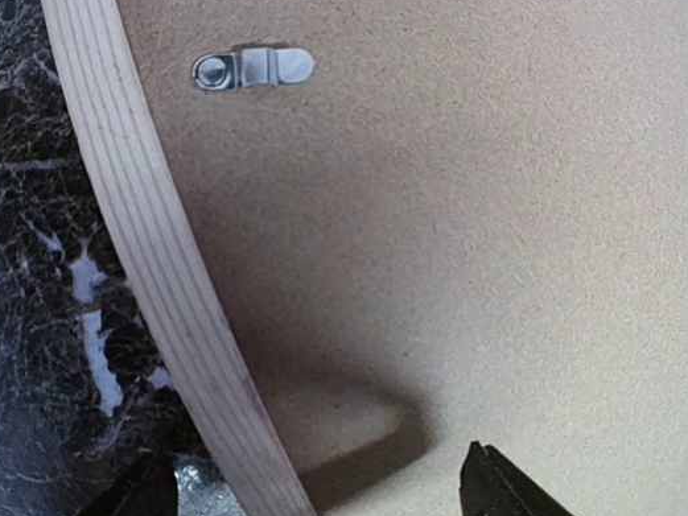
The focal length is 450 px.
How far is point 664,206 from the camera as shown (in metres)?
0.130

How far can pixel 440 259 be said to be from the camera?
101 millimetres

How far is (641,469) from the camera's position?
0.145 metres

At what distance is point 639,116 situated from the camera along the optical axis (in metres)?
0.122

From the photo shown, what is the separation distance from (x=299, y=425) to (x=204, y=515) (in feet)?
0.140

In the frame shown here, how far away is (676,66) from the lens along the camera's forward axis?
0.129 meters

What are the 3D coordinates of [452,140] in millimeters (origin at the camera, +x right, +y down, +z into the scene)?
(25, -27, 99)

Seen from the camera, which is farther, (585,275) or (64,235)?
(585,275)

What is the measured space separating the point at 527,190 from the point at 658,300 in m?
0.076

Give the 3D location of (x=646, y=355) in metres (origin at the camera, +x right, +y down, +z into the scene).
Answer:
(0.108, 0.035, 0.134)

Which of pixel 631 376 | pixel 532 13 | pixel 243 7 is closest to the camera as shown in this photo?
pixel 243 7

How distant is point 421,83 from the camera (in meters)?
0.096

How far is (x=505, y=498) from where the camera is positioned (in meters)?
0.073

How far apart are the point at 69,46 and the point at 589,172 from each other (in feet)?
0.432

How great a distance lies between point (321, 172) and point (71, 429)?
0.279 feet

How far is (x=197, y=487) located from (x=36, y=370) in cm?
5.0

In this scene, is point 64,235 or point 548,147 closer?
point 64,235

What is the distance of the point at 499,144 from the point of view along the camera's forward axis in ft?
0.340

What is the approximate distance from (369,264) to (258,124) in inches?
1.46

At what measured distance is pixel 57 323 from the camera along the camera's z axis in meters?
0.087

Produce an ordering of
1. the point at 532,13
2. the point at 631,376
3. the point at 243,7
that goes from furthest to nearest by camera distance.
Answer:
the point at 631,376 → the point at 532,13 → the point at 243,7

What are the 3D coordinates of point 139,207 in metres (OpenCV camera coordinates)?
(-0.036, -0.009, 0.075)

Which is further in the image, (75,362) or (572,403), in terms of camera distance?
(572,403)
